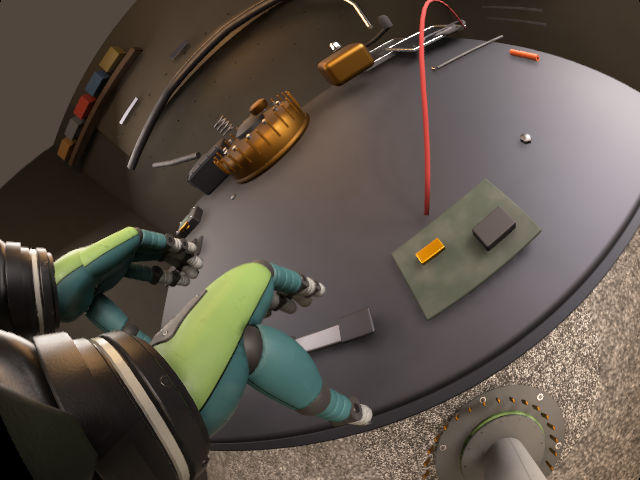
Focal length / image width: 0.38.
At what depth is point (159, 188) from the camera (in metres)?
1.99

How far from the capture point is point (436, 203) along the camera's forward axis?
1.337 ft

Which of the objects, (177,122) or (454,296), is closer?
(454,296)

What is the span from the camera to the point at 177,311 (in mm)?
817

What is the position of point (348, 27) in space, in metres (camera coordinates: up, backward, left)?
(1.737, -1.414, -0.233)

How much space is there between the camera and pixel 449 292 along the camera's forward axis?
302 mm

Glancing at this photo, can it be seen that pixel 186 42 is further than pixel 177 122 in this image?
No

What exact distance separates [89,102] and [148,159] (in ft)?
2.72

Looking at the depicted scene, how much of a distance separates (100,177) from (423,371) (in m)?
2.88

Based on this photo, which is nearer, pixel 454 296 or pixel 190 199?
pixel 454 296

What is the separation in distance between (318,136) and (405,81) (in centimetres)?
41.1

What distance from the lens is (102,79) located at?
986 mm

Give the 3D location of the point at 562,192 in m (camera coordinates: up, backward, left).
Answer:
(0.080, -0.250, -0.406)

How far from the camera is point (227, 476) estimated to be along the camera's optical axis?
996 millimetres

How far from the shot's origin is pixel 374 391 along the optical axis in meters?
0.30

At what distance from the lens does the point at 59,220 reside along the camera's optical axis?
1.16m

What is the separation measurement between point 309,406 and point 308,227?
50.9cm

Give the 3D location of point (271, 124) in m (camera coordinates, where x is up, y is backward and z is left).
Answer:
(0.477, -0.902, 0.200)

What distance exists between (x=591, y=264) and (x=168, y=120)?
244.8cm

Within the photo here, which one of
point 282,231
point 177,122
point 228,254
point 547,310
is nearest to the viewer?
point 547,310

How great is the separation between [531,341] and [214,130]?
2.25 metres

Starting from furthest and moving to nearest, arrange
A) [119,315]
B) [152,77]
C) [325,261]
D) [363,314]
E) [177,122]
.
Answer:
[177,122], [152,77], [325,261], [363,314], [119,315]

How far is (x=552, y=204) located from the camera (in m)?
0.26
